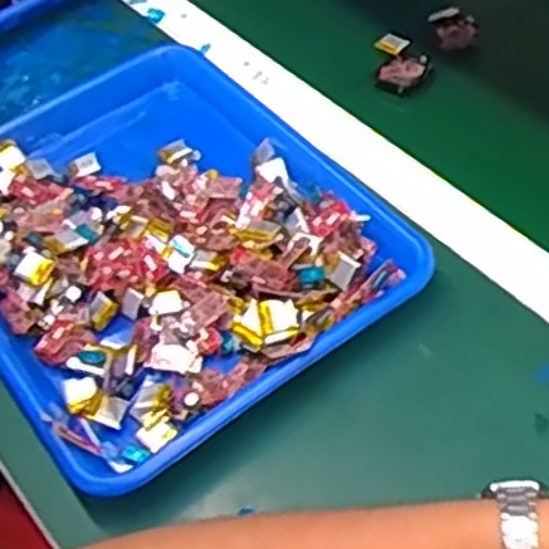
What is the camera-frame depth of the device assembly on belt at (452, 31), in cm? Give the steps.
Edges: (446, 7), (465, 49)
True size across the view ≈ 3.9 cm
Size in the image = √((465 − 446)² + (49 − 7)²) = 46 px
Focal length ≈ 900 px
Depth = focal length × true size ÷ size in the image = 900 × 3.9 ÷ 46 = 76.3 cm
